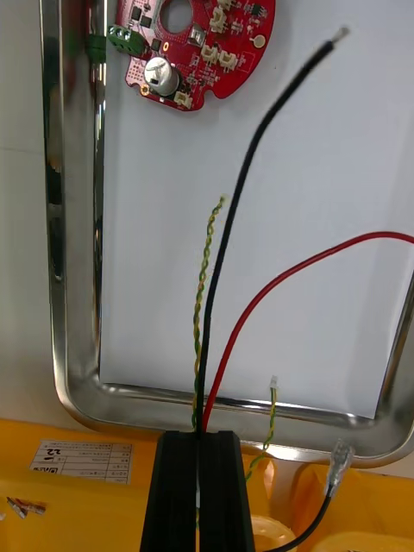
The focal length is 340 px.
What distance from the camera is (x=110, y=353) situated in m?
0.259

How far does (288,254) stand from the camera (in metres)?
0.227

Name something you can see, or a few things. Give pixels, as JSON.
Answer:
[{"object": "thin black cable", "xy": [260, 129]}, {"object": "thin red cable", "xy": [260, 294]}]

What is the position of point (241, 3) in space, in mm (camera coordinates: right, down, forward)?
(22, -144, 177)

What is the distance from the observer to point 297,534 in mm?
268

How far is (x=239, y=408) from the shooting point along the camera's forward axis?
0.850 ft

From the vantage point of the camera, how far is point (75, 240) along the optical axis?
0.216 m

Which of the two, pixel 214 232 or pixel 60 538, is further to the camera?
pixel 60 538

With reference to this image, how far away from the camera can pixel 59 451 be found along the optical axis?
25.8 cm

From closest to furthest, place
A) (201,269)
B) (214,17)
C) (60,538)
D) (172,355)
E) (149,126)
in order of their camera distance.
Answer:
1. (214,17)
2. (149,126)
3. (201,269)
4. (172,355)
5. (60,538)

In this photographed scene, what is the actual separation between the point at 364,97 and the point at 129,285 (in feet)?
0.619

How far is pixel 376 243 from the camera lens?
0.221 metres

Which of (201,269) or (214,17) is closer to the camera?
(214,17)

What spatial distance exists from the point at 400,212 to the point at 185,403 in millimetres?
201

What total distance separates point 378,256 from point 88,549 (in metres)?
0.368

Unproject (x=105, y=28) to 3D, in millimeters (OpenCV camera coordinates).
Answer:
(-55, -146, 198)

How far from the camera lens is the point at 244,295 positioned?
0.237 m

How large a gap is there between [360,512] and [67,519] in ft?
0.835
